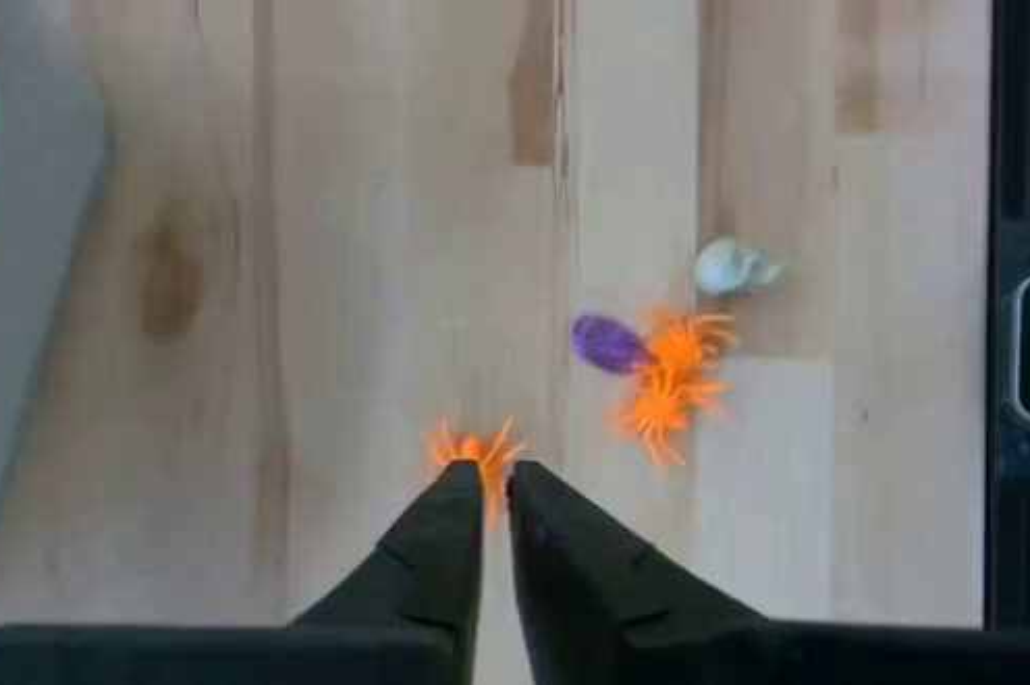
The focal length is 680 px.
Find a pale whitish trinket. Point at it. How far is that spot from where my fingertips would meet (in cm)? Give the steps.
Where the fingertips would meet: pixel (502, 496), depth ≈ 11.0 cm
Pale whitish trinket: pixel (734, 268), depth ≈ 19.0 cm
Forward = object depth − fingertip depth = 19.0 − 11.0 = 8.0 cm
Right of the fingertips ≈ 7.3 cm
Down from the fingertips ≈ -5.0 cm
Total distance = √(forward² + right² + down²) = √(8.0² + 7.3² + (-5.0)²) = 11.9 cm
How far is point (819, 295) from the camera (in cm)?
20.5
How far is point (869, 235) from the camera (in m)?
0.206
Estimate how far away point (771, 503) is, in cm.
20.5
